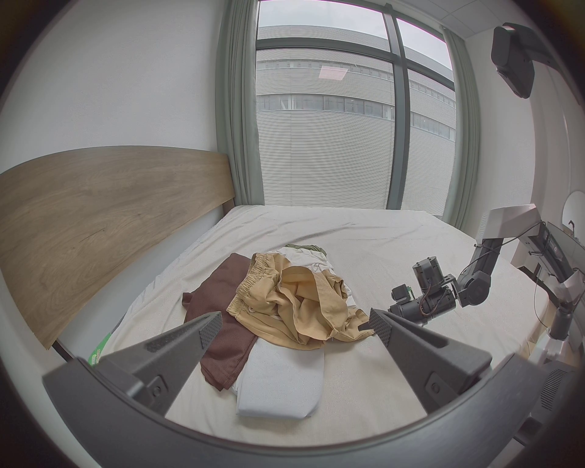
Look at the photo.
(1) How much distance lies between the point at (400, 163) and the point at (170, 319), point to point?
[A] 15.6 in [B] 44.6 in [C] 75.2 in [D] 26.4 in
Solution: C
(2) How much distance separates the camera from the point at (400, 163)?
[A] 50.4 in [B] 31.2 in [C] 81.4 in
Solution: A
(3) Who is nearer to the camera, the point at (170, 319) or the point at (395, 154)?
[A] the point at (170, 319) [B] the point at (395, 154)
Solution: A
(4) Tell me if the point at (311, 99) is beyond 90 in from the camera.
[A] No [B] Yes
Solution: A
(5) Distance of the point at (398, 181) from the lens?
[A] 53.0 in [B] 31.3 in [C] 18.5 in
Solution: A
